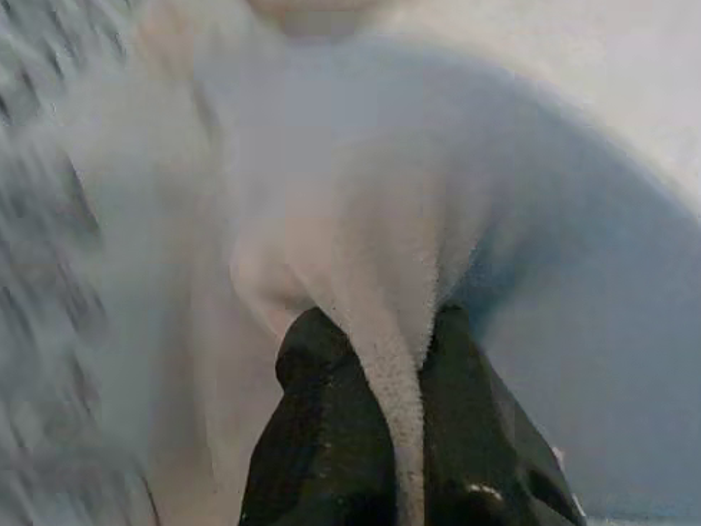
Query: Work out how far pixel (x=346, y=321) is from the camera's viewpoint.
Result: 7.0 centimeters
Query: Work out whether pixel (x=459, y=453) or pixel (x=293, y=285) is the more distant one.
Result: pixel (x=293, y=285)
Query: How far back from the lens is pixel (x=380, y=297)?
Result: 7.3 centimeters
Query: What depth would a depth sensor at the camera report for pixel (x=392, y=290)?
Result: 7.6 centimeters
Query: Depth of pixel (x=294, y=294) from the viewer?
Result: 8.1 centimeters
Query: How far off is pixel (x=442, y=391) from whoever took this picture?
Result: 6.8 centimeters
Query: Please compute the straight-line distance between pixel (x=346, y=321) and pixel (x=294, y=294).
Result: 1.3 centimeters
